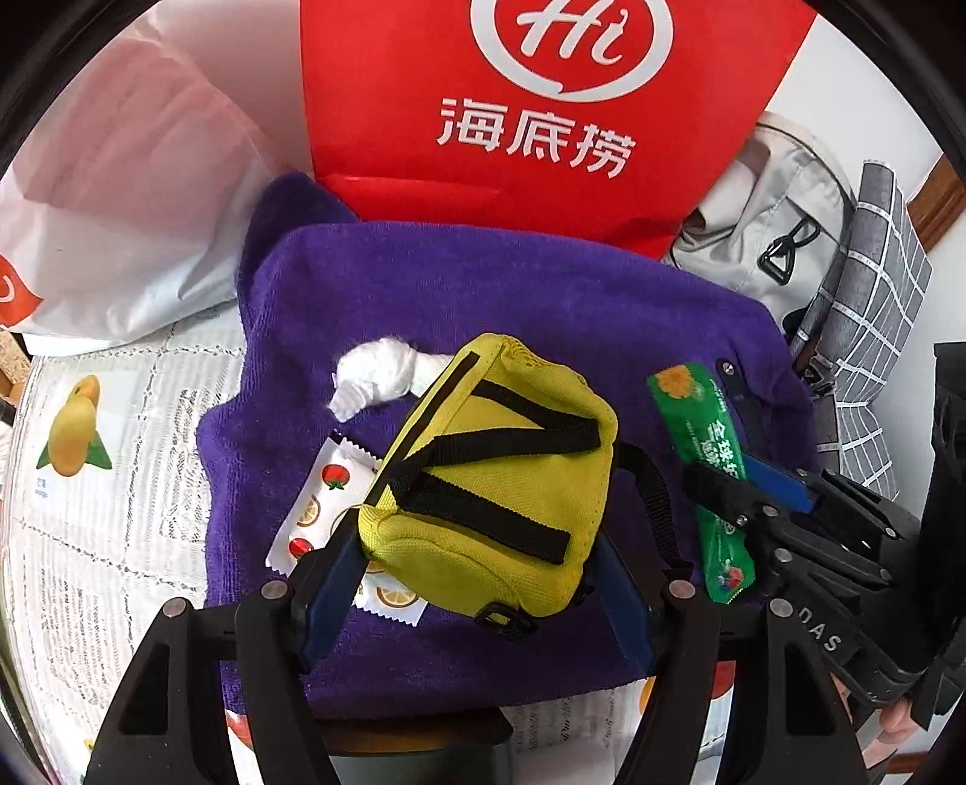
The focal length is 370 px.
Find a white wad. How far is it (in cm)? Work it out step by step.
Pixel: (381, 375)
Endpoints: (375, 340), (396, 399)
Span in pixels = √((396 − 375)² + (399 − 340)²) = 63 px
Real span ≈ 2.7 cm
Distance from the camera = focal length × real span / span in pixels = 370 × 2.7 / 63 = 15.9 cm
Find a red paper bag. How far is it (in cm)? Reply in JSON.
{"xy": [544, 121], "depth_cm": 12.9}
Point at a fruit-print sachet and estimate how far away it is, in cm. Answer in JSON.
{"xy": [314, 514], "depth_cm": 12.8}
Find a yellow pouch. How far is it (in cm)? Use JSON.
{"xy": [492, 502], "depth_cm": 10.5}
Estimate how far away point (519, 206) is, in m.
0.18
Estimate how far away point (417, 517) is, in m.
0.10
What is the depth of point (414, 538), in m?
0.10
